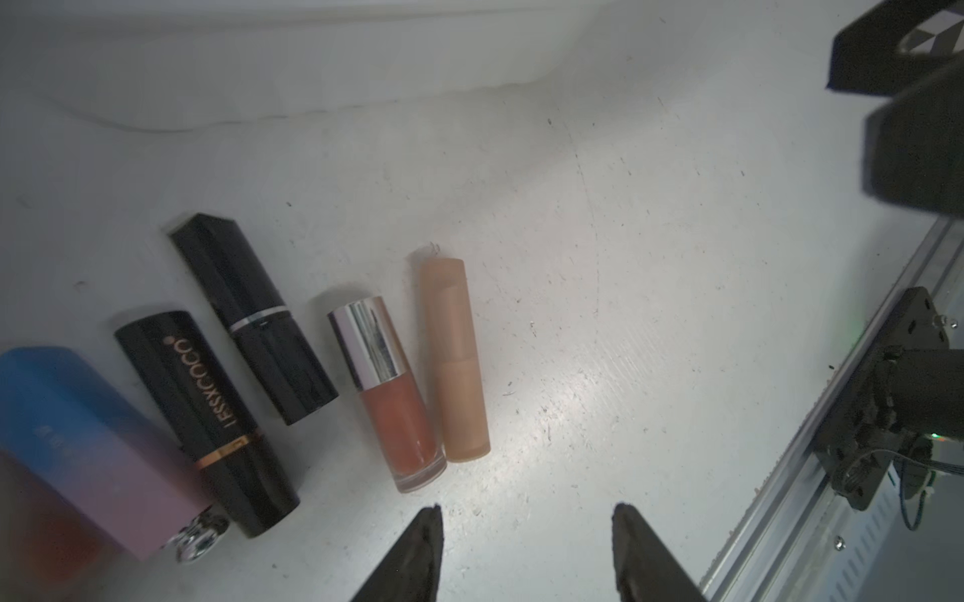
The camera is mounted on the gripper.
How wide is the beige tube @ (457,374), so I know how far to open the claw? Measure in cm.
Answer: 2.1 cm
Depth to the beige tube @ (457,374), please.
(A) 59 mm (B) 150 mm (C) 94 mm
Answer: (B) 150 mm
